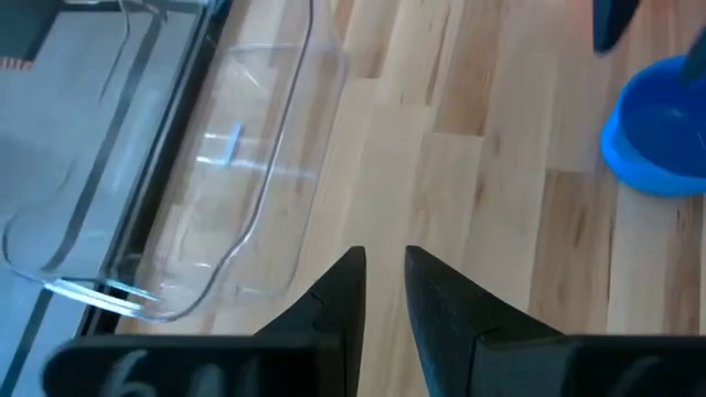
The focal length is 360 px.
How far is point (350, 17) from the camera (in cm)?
33.3
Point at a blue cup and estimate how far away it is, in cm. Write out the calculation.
Location: (653, 138)
Edge pixels: (653, 64), (653, 193)
Span in the image = 193 - 64 = 129 px
Actual span: about 7.5 cm
Distance from the camera = focal length * actual span / span in the image = 360 * 7.5 / 129 = 20.9 cm
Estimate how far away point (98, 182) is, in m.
0.354
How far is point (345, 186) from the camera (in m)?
0.287
